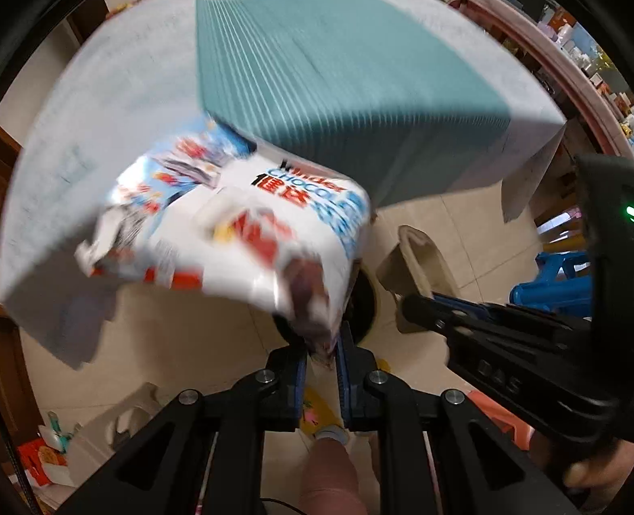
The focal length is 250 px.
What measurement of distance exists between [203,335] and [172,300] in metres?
0.160

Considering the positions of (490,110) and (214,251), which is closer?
(214,251)

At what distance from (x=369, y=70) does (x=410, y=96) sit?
33 mm

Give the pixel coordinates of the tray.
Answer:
(418, 260)

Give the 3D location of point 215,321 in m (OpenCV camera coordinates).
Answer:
(-0.314, 0.197, 0.708)

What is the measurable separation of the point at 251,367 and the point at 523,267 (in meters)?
1.166

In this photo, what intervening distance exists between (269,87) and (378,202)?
0.493 feet

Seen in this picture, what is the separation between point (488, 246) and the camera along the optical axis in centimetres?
82.8

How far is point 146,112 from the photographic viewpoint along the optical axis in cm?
11.1

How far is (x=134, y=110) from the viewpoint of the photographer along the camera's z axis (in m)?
0.111

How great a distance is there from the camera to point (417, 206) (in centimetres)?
83.6

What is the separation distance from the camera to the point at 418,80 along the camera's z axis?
0.130 meters

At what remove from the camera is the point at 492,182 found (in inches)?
11.36

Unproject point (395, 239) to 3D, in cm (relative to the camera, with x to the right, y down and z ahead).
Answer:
(26.1, -6.2, 79.9)

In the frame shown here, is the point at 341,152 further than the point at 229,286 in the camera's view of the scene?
Yes

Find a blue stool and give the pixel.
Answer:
(551, 284)

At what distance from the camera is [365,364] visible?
82mm

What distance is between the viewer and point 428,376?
27.54 inches

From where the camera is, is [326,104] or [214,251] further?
[326,104]
